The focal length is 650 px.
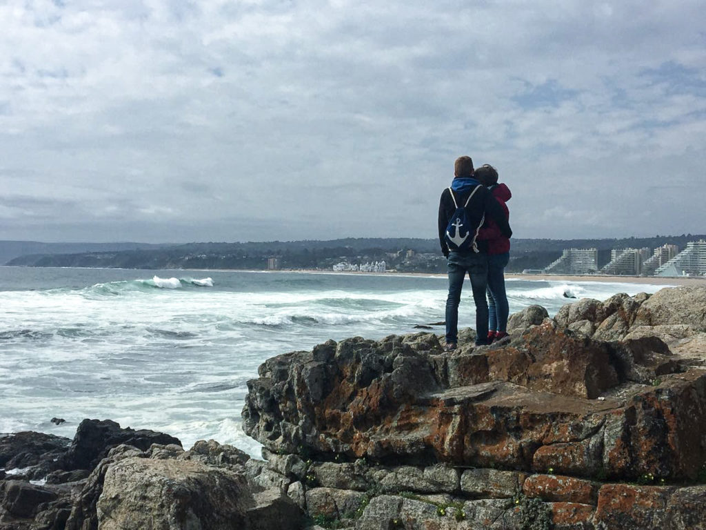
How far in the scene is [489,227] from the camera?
6.77m

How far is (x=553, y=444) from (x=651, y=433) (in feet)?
2.19

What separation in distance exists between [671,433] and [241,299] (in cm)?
4126

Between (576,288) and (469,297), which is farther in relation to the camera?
(576,288)

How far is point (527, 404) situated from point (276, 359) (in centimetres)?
326

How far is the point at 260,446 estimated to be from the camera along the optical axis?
29.6ft

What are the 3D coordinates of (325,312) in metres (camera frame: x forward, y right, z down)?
(34.50, -1.49, 2.52)

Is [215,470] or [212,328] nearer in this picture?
[215,470]

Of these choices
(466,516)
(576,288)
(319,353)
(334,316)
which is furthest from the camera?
(576,288)

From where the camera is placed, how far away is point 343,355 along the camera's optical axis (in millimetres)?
6215

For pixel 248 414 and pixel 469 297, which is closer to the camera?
pixel 248 414

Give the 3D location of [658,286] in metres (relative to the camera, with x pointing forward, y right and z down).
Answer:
(75.31, 35.52, 2.45)

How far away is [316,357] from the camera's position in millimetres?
6461

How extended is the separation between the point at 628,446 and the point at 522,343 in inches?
54.1

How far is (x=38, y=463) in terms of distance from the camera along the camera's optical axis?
864cm

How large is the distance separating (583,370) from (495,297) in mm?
2105

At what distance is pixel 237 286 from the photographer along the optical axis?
73000 mm

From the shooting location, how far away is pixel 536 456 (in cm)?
470

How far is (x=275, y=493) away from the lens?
5.35 metres

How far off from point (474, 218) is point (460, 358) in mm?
1542

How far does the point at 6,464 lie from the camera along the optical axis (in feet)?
28.7

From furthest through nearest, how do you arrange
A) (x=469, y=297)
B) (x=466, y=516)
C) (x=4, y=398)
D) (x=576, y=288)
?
(x=576, y=288) → (x=469, y=297) → (x=4, y=398) → (x=466, y=516)

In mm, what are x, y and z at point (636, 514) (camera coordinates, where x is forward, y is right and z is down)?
(4199, 1837, 1618)
